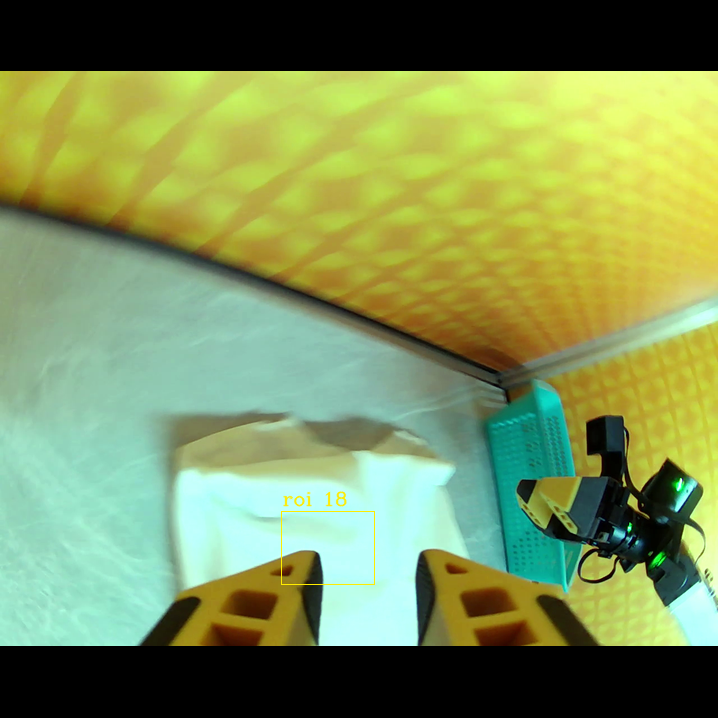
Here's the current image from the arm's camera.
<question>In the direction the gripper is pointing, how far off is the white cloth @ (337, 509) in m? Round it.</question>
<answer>Estimated 0.13 m.</answer>
